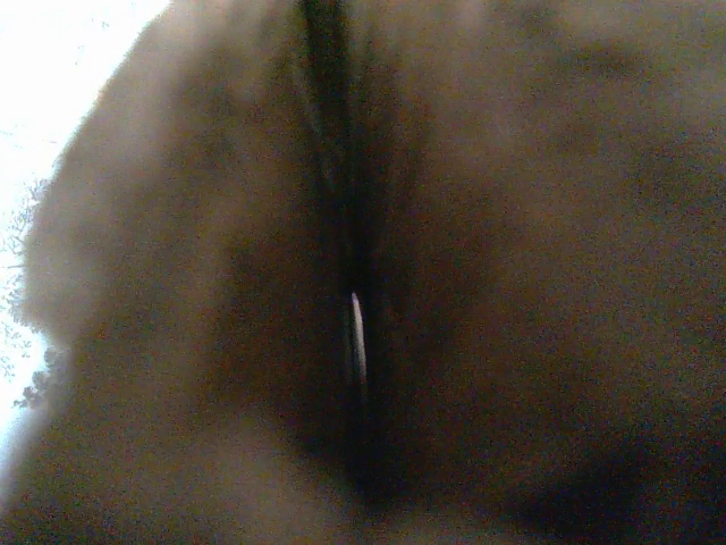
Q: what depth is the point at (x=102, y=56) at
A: 23 centimetres.
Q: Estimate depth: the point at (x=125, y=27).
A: 24 centimetres.
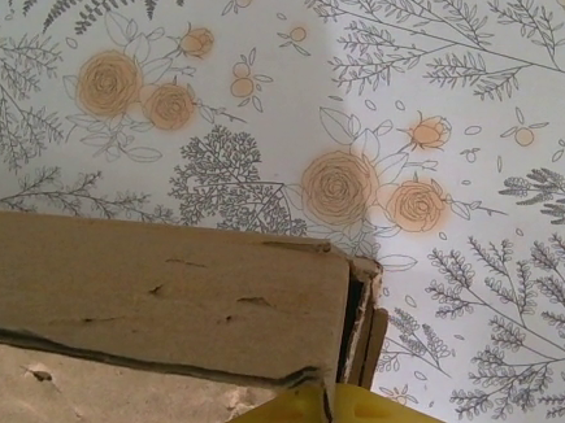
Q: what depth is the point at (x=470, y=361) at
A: 24 centimetres.
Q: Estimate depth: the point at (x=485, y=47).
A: 26 centimetres.
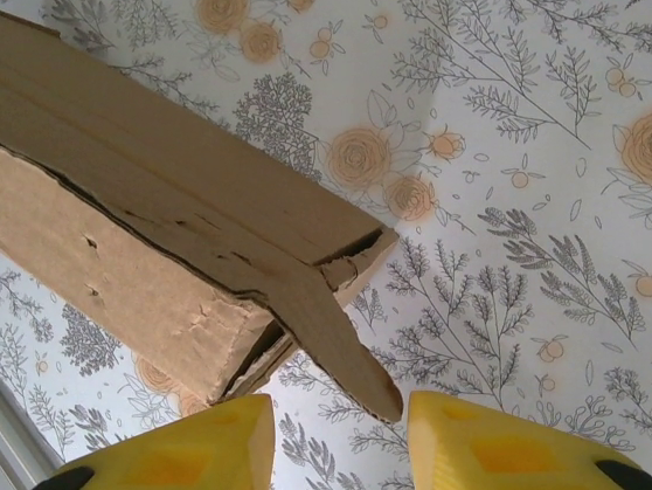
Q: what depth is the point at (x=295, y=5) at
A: 30 centimetres.
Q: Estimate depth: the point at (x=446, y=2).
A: 28 centimetres.
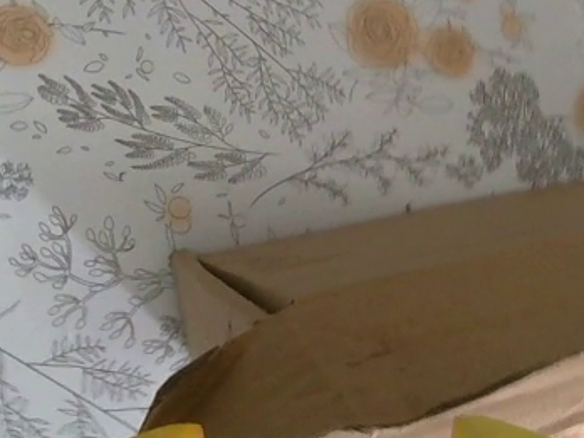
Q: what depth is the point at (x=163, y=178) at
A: 31 centimetres.
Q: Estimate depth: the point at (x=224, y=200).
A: 32 centimetres.
